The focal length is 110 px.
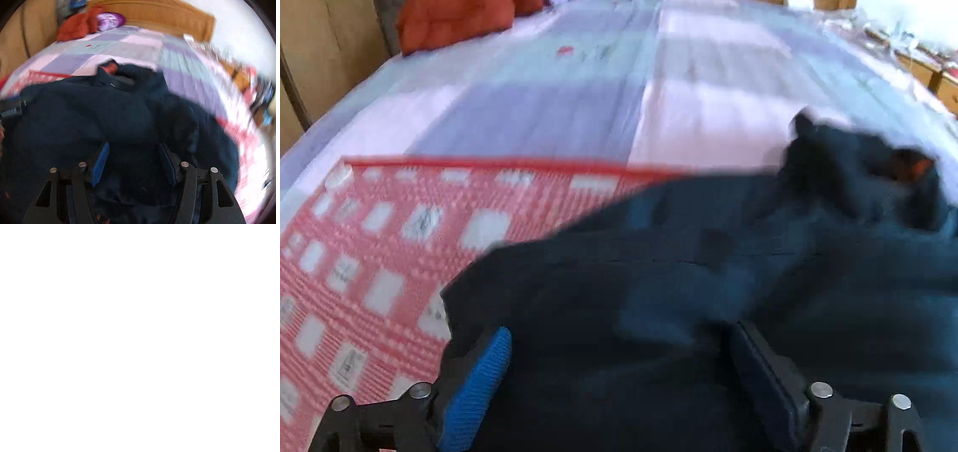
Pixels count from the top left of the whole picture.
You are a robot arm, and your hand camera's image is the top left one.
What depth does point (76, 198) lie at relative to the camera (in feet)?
0.124

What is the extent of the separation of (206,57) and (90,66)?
1.011 m

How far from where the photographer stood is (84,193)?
42mm

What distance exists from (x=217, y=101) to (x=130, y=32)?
3.604ft

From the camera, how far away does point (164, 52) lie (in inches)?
22.01

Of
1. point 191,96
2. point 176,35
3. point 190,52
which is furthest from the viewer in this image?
point 176,35

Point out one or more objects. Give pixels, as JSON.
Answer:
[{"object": "jacket", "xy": [86, 112]}]

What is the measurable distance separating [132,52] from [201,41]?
133.5 cm

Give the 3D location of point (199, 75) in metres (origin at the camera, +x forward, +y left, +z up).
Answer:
(0.442, -0.323, 0.207)

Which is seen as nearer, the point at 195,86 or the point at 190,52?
the point at 195,86

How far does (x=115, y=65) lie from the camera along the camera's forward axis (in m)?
0.306

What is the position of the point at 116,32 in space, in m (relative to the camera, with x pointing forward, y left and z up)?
(0.902, 0.210, 0.934)

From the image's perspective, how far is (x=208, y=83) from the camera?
1.324ft

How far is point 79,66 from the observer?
1.285 ft

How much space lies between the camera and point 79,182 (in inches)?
1.98

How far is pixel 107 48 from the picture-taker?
21.04 inches

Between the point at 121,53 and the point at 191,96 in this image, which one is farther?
the point at 121,53

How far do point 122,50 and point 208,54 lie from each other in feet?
3.285
